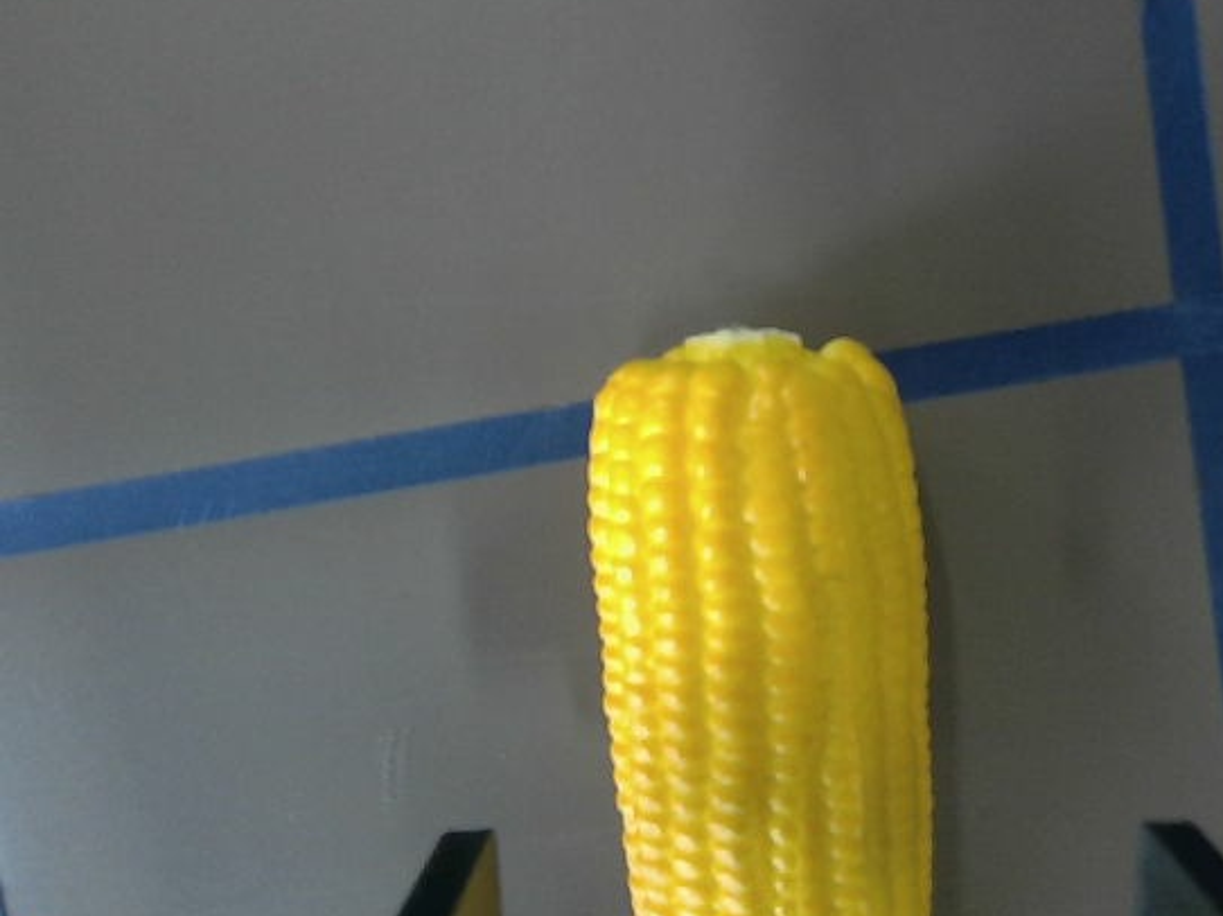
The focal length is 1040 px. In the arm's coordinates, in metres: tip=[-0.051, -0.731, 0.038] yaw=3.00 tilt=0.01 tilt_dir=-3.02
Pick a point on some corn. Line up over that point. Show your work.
Corn: at (754, 529)
Where the gripper would land: (809, 849)
Error right in the image ≈ -0.008 m
Error up in the image ≈ 0.052 m
Image right, in the arm's axes = (cos(yaw), sin(yaw)) = (cos(3.00), sin(3.00)) = (-0.990, 0.141)
Image up, in the arm's axes = (-sin(yaw), cos(yaw)) = (-0.141, -0.990)
Move = error right × image right + error up × image up = -0.008 × (-0.990, 0.141) + 0.052 × (-0.141, -0.990) = (0.001, -0.053) m
New position = tip + move = (-0.051, -0.731) + (0.001, -0.053) = (-0.050, -0.784) m
Length of the move = √(0.001² + (-0.053)²) = 0.053 m
Already lined up (within 0.02 m)? 0.053 ≥ 0.02, so no
